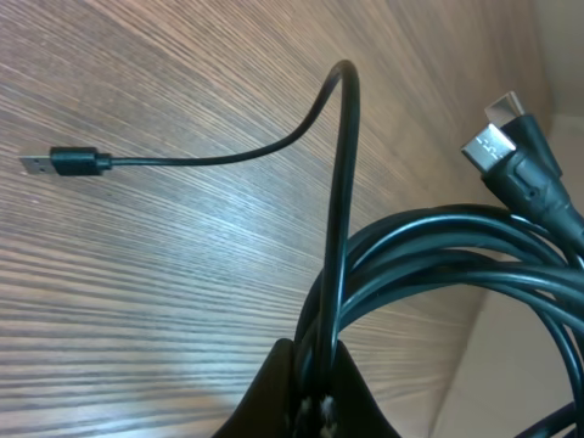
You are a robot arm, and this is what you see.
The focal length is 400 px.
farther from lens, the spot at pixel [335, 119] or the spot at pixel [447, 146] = the spot at pixel [447, 146]
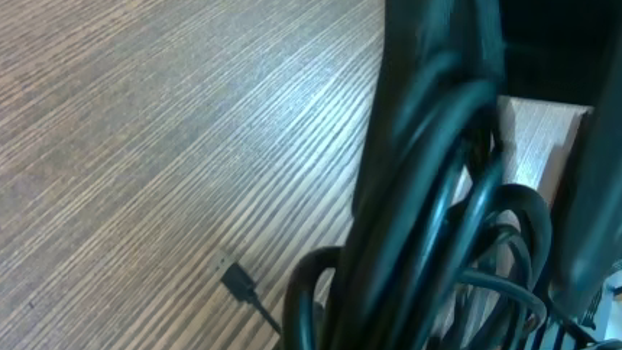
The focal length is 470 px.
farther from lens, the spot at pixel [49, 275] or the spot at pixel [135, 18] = the spot at pixel [135, 18]
